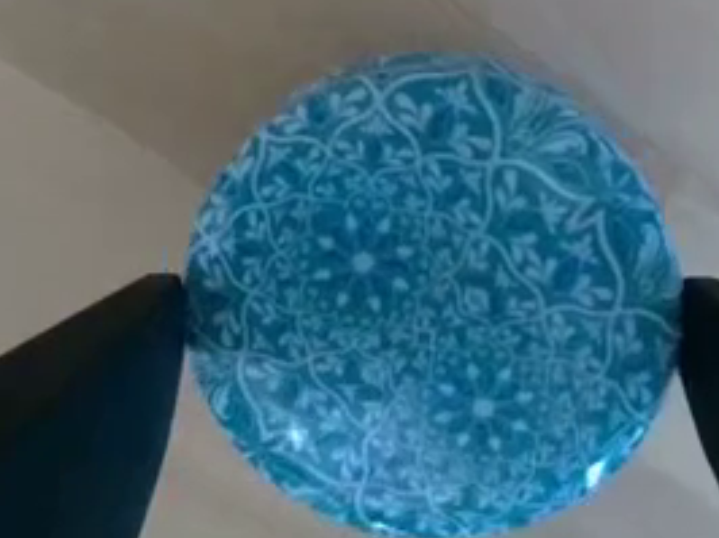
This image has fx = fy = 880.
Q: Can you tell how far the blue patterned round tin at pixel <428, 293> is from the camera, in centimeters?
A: Around 10.5 centimeters
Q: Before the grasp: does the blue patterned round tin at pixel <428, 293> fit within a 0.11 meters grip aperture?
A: Yep
